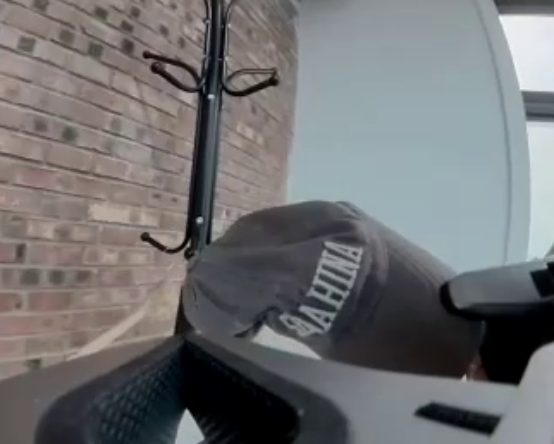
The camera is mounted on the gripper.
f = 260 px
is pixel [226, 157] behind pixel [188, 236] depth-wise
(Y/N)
Y.
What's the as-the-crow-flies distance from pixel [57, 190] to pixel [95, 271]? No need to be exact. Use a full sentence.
The distance from pixel [57, 190] to pixel [95, 271] is 10 inches.
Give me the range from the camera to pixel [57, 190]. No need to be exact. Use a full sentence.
The estimated depth of pixel [57, 190] from the camera is 18 inches.
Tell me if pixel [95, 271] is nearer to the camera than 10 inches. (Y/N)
N.
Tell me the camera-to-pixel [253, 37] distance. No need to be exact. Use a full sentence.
The depth of pixel [253, 37] is 44 inches.
